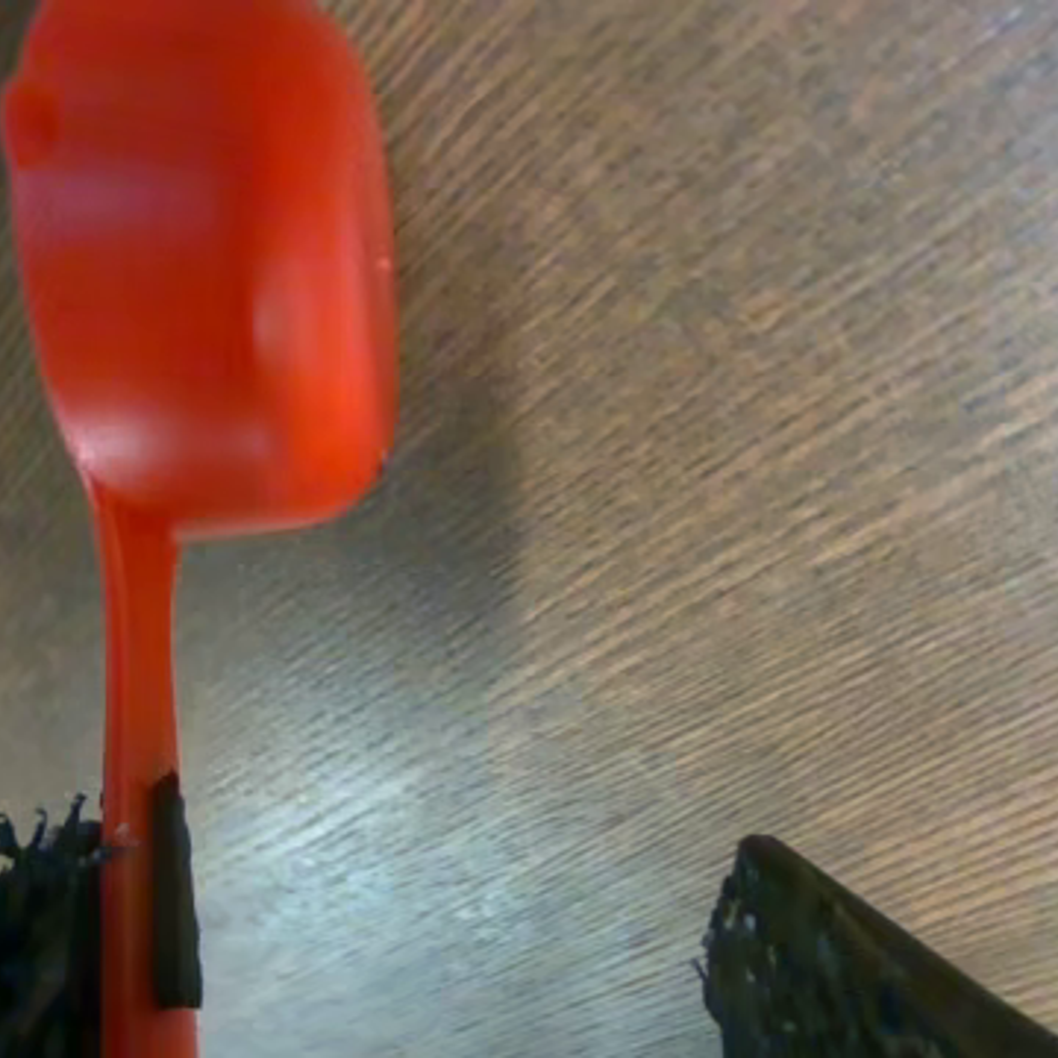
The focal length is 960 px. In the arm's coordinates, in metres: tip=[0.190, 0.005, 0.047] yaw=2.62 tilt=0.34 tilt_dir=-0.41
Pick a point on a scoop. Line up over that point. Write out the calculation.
Scoop: at (189, 113)
Going straight down, the gripper lands at: (564, 595)
Error right in the picture ≈ -0.029 m
Error up in the picture ≈ 0.069 m
Picture right, in the arm's axes = (cos(yaw), sin(yaw)) = (cos(2.62), sin(2.62)) = (-0.867, 0.498)
Picture up, in the arm's axes = (-sin(yaw), cos(yaw)) = (-0.498, -0.867)
Move = error right * picture right + error up * picture up = -0.029 * (-0.867, 0.498) + 0.069 * (-0.498, -0.867) = (-0.009, -0.074) m
New position = tip + move = (0.190, 0.005) + (-0.009, -0.074) = (0.181, -0.069) m
Length of the move = sqrt((-0.009)^2 + (-0.074)^2) = 0.075 m
Lined up to begin with (within 0.02 m)? 0.075 >= 0.02, so no
